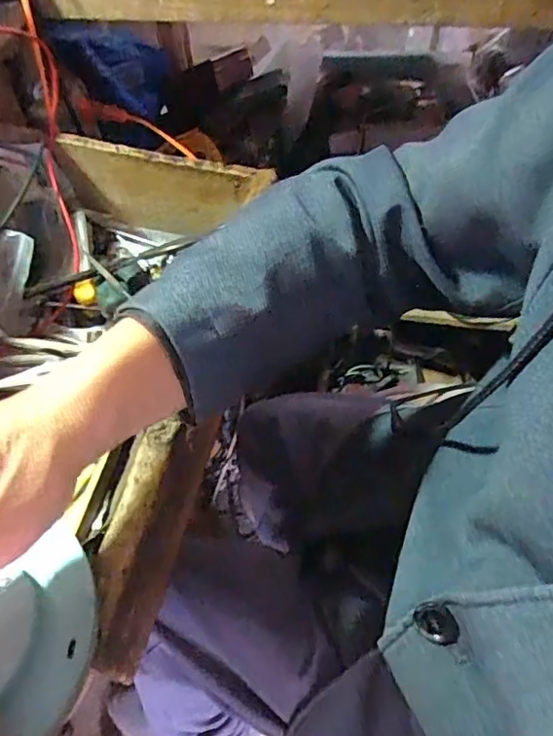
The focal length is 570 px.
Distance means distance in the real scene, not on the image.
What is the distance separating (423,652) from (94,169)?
1.551 ft

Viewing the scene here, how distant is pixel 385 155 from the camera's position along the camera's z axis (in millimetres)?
338

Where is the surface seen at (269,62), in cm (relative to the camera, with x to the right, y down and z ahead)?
(-1.4, -49.7, 93.7)

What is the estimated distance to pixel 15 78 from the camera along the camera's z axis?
0.541 m

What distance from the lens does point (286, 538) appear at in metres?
0.494

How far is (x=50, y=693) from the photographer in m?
0.246

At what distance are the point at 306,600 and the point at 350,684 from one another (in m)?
0.074

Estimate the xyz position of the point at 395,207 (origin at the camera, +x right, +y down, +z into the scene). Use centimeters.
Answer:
(6.5, -8.9, 32.0)

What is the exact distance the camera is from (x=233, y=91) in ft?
3.081

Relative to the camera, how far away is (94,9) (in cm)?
52.0

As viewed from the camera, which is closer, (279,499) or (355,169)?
(355,169)

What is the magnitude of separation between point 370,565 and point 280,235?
27.8cm

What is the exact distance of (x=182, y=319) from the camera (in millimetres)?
277

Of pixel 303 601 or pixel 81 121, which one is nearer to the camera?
pixel 303 601

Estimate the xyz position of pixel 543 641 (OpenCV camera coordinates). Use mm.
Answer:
(100, 103, 217)

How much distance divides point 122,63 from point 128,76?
0.019m

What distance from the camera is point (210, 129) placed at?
0.945 metres

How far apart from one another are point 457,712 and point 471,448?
0.482 feet

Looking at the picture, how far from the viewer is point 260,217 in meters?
0.326

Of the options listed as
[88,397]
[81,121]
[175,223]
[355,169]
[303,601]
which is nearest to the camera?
[88,397]

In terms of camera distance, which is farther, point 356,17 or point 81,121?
point 81,121

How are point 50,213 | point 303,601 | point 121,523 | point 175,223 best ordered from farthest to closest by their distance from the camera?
point 175,223 > point 50,213 > point 303,601 > point 121,523

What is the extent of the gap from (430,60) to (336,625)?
767 mm
